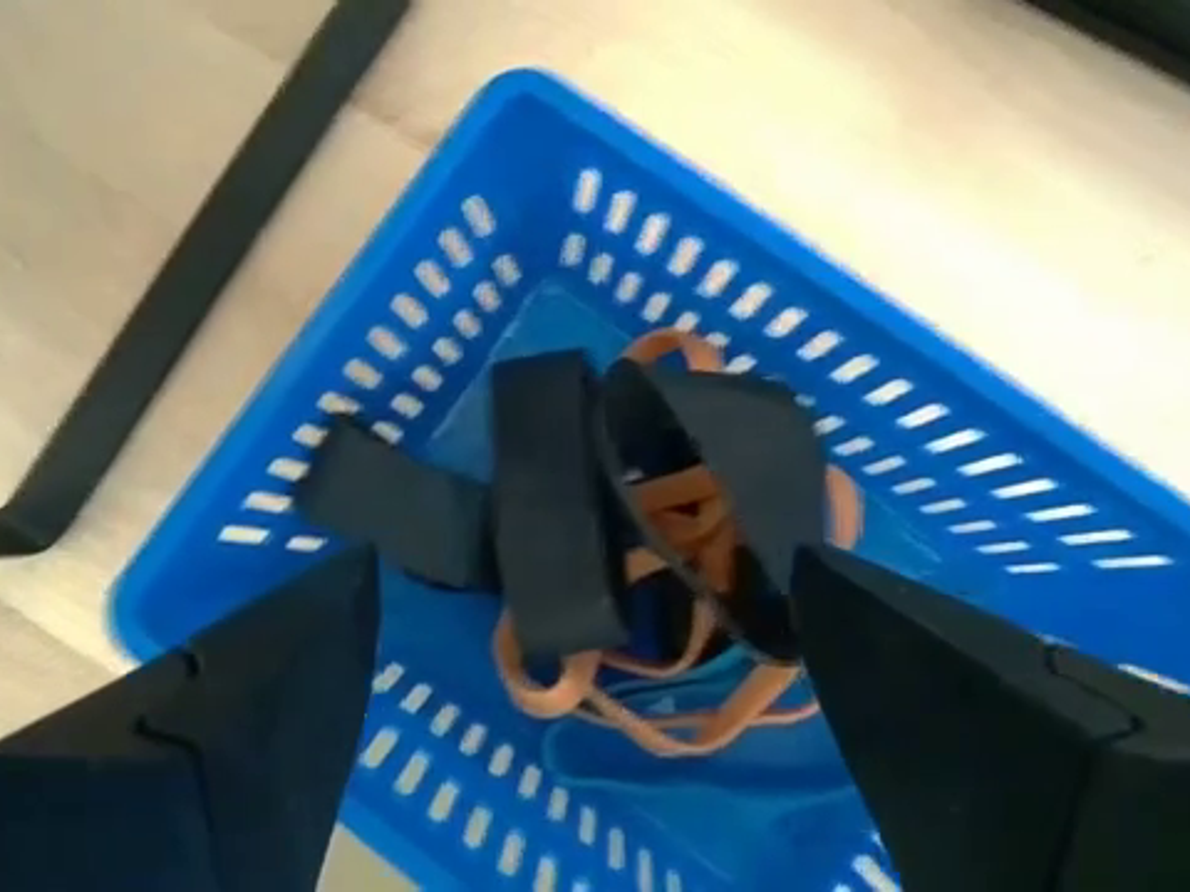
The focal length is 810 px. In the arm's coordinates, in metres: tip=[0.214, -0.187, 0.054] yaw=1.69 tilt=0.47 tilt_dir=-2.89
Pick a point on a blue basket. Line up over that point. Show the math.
Blue basket: at (306, 365)
Where the gripper would land: (592, 569)
Offset right in the picture ≈ -0.045 m
Offset up in the picture ≈ 0.032 m
Picture right, in the arm's axes = (cos(yaw), sin(yaw)) = (cos(1.69), sin(1.69)) = (-0.119, 0.993)
Picture up, in the arm's axes = (-sin(yaw), cos(yaw)) = (-0.993, -0.119)
Move = offset right · picture right + offset up · picture up = -0.045 · (-0.119, 0.993) + 0.032 · (-0.993, -0.119) = (-0.026, -0.048) m
New position = tip + move = (0.214, -0.187) + (-0.026, -0.048) = (0.188, -0.235) m
Length of the move = √((-0.026)² + (-0.048)²) = 0.055 m
Already lined up (within 0.02 m)? 0.055 ≥ 0.02, so no
